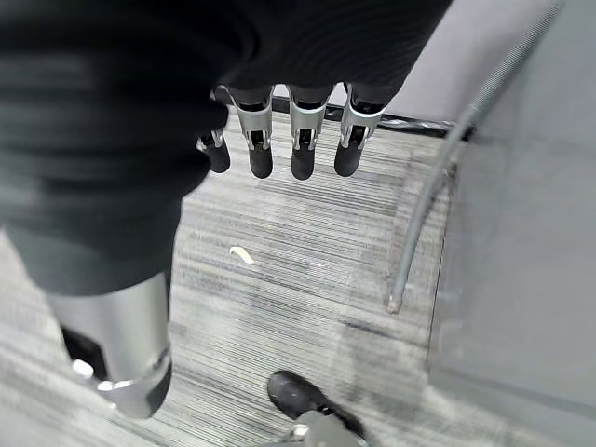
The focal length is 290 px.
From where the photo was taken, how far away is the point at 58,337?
2.284 ft

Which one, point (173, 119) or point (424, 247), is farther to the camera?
point (424, 247)

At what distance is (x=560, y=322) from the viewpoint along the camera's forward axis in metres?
0.264

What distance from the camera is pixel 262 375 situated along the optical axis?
0.605 meters

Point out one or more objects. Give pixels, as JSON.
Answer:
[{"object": "grey hose", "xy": [453, 140]}]

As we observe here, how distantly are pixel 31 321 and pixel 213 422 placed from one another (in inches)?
20.38

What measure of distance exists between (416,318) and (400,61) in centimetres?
61.6

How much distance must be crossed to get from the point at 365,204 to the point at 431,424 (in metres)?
0.454

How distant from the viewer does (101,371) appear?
60mm

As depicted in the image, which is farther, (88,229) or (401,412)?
(401,412)

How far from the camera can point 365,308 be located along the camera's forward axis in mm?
620

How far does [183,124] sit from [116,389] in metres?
0.056

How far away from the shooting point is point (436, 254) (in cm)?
63.8

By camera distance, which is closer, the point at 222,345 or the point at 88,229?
the point at 88,229

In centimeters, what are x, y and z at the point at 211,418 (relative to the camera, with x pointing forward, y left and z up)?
(59.3, 14.3, -36.5)

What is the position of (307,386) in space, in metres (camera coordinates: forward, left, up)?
(0.575, -0.047, -0.293)

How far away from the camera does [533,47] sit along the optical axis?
42.5cm

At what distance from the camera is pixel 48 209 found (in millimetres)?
45
